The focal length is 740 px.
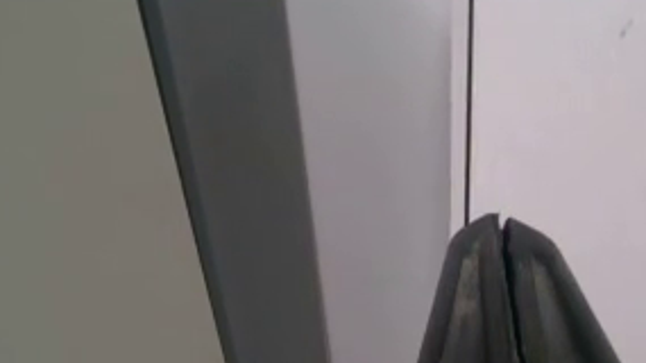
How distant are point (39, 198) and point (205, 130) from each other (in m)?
0.12

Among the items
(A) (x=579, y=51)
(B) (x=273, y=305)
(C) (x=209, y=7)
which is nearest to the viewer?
(A) (x=579, y=51)

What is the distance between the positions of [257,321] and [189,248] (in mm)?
134

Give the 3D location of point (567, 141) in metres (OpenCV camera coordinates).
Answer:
(0.147, -0.025, 0.447)

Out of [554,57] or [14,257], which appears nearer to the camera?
[554,57]

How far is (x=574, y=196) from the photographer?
0.47m

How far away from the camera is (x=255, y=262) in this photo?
2.103 feet

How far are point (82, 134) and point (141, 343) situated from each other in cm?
18.2

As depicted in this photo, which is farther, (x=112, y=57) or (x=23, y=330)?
(x=23, y=330)

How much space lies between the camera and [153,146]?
0.50 metres

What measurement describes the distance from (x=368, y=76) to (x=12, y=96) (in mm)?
347

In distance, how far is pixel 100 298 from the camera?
1.930ft

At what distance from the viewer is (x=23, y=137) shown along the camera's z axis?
0.52 m

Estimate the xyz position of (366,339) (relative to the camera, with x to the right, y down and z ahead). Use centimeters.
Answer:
(5.3, 19.7, 93.9)

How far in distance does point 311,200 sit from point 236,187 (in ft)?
0.85

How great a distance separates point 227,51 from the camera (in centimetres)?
57.2

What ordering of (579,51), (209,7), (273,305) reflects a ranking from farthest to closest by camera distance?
(273,305) > (209,7) > (579,51)

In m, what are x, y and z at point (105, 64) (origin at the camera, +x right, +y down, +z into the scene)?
(-0.125, -0.067, 0.481)

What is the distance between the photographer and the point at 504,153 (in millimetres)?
459

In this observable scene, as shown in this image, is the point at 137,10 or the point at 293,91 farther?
the point at 293,91

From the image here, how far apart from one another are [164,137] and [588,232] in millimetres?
276

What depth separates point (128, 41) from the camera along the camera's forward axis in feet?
1.54

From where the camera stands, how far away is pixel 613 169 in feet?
1.48
